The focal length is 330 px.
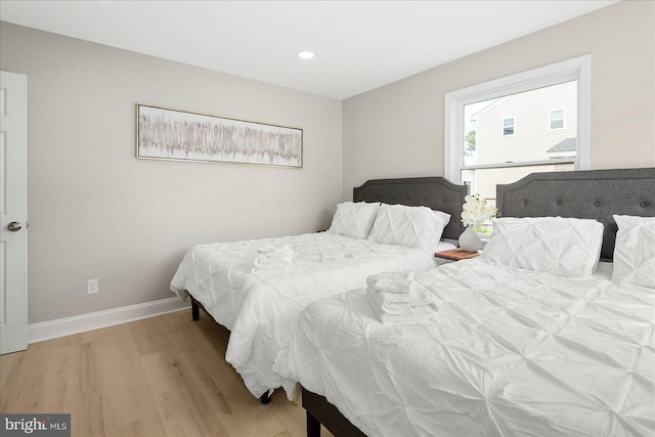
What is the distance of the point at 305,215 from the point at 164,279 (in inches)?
69.1

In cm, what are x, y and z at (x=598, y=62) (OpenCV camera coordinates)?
(190, -109, 233)

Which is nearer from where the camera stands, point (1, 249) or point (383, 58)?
point (1, 249)

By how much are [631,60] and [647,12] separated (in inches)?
11.2

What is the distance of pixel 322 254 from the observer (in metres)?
2.60

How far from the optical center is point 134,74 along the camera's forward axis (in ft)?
9.80

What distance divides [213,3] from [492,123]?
2.52 meters

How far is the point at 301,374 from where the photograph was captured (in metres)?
1.36

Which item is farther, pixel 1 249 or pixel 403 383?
pixel 1 249

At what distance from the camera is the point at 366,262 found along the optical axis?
2350mm

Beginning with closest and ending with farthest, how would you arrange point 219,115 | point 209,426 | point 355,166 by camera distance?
point 209,426 → point 219,115 → point 355,166

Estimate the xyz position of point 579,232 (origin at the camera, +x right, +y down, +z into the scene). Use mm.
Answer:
(1558, 88, 2047)

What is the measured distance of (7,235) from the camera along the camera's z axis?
2.40m

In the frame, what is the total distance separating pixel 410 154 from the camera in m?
3.61

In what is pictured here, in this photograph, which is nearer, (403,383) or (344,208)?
(403,383)

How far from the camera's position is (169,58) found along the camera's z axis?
3.13m

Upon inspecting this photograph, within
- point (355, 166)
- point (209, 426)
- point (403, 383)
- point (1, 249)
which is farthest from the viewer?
point (355, 166)

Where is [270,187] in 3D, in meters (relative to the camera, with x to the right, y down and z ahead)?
(-0.67, -0.36, 3.89)

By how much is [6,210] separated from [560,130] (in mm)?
4212

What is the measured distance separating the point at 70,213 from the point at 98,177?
1.20 ft

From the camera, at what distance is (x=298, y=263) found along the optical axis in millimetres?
2303

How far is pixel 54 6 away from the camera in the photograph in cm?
226

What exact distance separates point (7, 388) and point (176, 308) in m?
1.38
